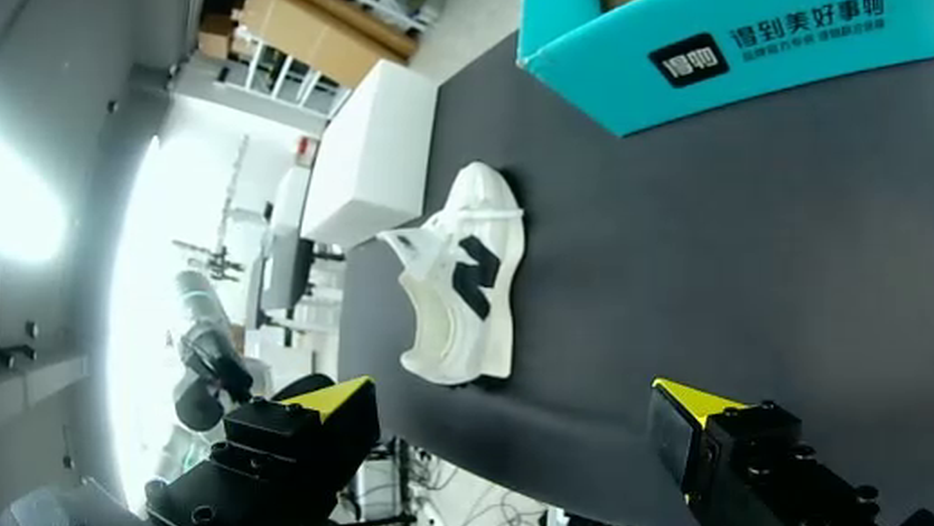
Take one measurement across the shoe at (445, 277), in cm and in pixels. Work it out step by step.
Real size: about 14.5 cm
Edge pixels: (402, 286), (517, 265)
Apparent size = sqrt((517 - 402)^2 + (286 - 265)^2) = 117 px
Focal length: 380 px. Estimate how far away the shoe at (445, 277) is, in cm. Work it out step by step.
Distance from the camera = focal length * real size / apparent size = 380 * 14.5 / 117 = 47.1 cm
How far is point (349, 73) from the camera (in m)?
3.19
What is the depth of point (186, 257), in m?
1.27
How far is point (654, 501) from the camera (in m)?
0.28
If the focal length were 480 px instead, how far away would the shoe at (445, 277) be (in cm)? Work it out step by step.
Distance from the camera = focal length * real size / apparent size = 480 * 14.5 / 117 = 59.5 cm
